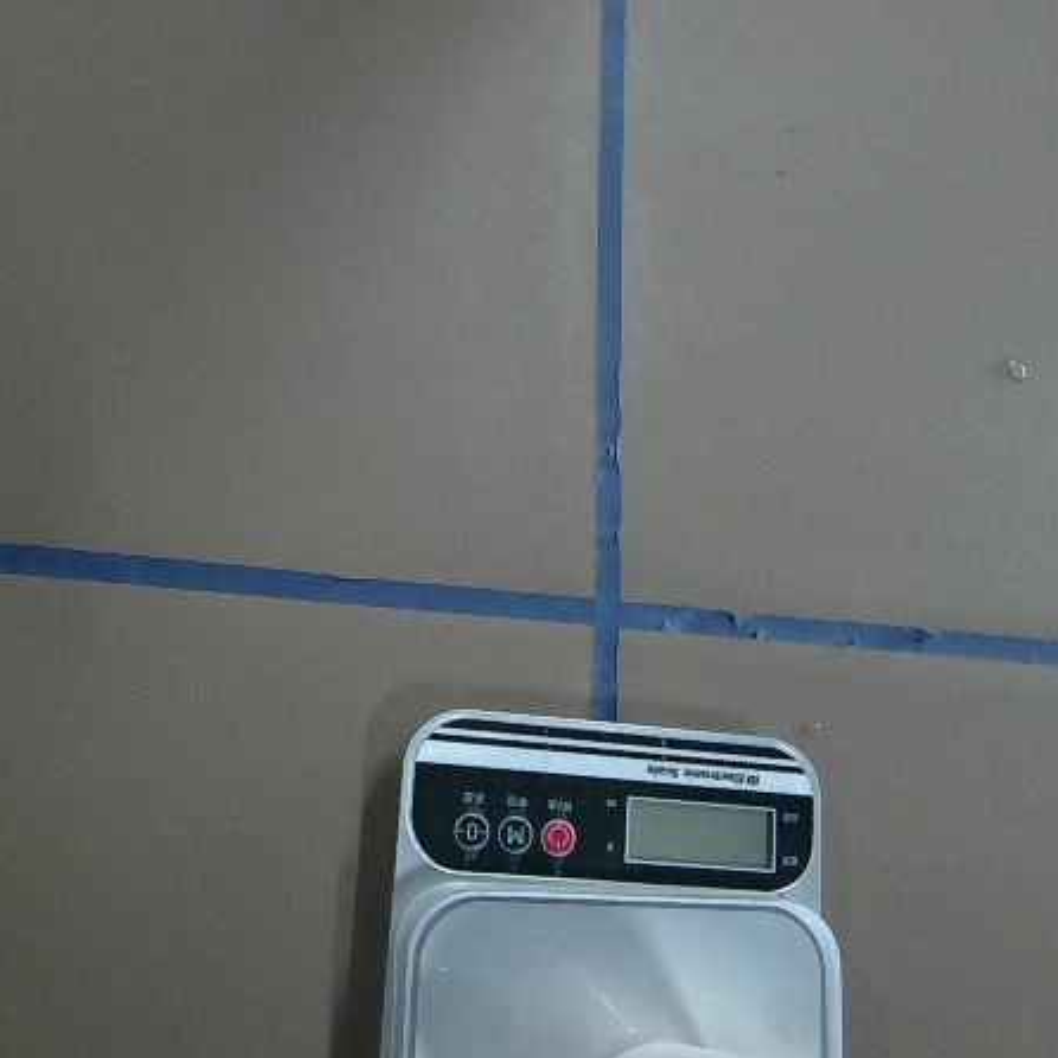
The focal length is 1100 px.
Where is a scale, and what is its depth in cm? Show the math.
Location: (606, 883)
Endpoints: (392, 925), (826, 925)
Size in the image = 826 - 392 = 434 px
True size ≈ 14.3 cm
Depth = focal length × true size / size in the image = 1100 × 14.3 / 434 = 36.2 cm
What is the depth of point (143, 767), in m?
0.356
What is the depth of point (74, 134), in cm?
38.6
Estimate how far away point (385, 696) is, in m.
0.377
